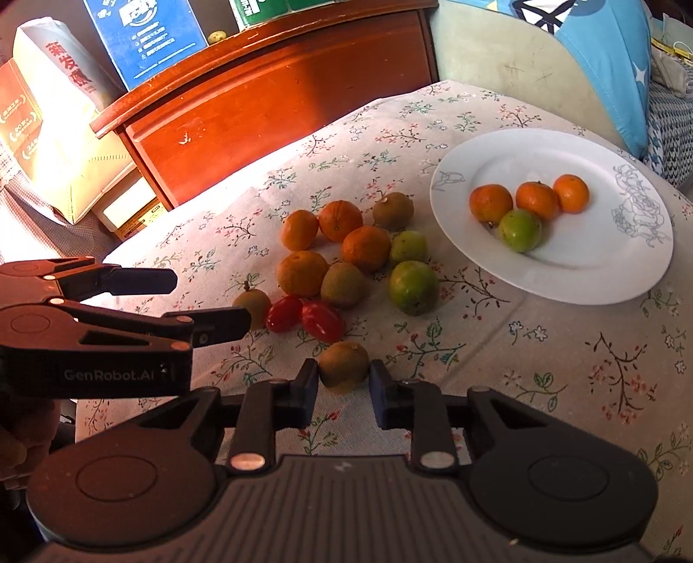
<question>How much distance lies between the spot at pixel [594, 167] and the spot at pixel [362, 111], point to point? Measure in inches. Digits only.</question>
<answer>12.2</answer>
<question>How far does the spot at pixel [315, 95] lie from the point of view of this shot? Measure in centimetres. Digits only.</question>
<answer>37.3</answer>
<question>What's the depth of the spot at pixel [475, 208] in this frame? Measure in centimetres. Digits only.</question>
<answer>20.0</answer>
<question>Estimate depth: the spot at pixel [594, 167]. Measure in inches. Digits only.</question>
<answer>8.1</answer>
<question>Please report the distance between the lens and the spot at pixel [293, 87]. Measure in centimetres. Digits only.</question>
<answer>35.4</answer>
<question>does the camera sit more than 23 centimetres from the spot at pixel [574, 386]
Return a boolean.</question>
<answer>false</answer>
